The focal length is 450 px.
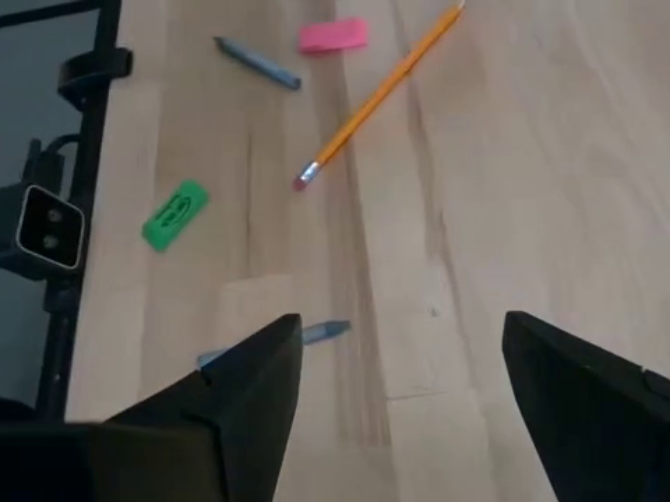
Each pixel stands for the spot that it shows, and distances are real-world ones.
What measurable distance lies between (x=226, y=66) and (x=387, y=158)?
0.151 metres

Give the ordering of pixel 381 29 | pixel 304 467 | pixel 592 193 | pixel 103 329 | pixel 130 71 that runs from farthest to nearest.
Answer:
pixel 130 71 > pixel 381 29 > pixel 103 329 > pixel 592 193 > pixel 304 467

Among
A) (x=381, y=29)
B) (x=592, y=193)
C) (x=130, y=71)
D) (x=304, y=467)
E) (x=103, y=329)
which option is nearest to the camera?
(x=304, y=467)

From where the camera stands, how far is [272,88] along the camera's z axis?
1.076 ft

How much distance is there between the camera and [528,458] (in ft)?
0.691

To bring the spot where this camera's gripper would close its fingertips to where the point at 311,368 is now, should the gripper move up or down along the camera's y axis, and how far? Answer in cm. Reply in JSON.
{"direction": "down", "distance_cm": 4.5}

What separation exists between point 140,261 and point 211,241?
0.158 feet

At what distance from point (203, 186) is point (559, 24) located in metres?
0.268

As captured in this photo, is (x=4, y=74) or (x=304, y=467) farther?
(x=4, y=74)

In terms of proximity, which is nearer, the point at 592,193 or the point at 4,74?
the point at 592,193

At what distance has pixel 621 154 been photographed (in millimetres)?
259

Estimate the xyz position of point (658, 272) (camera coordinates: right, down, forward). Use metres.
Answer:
(0.172, 0.012, 0.230)

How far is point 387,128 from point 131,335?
0.205m

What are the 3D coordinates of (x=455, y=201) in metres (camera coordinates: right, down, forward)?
(0.073, -0.030, 0.268)

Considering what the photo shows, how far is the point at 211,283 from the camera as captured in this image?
0.278m

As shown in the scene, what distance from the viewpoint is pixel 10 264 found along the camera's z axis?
0.263 m

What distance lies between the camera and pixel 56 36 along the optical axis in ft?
5.740

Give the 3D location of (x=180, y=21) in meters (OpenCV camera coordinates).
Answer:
(-0.125, -0.187, 0.373)

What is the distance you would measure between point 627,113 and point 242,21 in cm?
28.6

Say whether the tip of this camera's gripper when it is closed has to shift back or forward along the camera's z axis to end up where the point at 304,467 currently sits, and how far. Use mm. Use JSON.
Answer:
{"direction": "forward", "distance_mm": 120}

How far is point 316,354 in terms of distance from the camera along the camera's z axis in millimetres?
249

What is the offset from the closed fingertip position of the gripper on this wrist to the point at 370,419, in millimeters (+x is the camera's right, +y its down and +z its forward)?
(2, 68, 123)

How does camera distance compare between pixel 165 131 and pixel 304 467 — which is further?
pixel 165 131

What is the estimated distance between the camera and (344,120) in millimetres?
305

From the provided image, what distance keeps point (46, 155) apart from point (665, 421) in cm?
34.6

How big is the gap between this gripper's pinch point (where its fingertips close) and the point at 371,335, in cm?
14.2

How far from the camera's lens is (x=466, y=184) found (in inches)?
10.65
